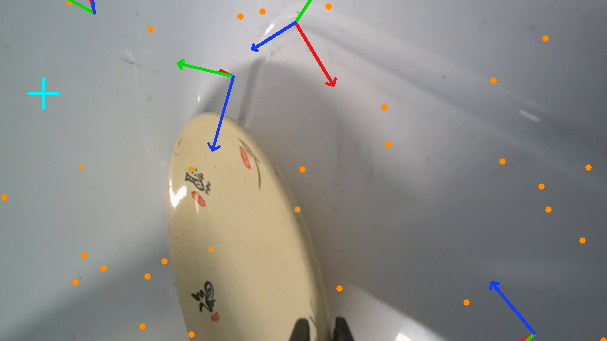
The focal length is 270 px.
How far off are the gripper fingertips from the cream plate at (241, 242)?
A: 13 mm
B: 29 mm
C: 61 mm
C
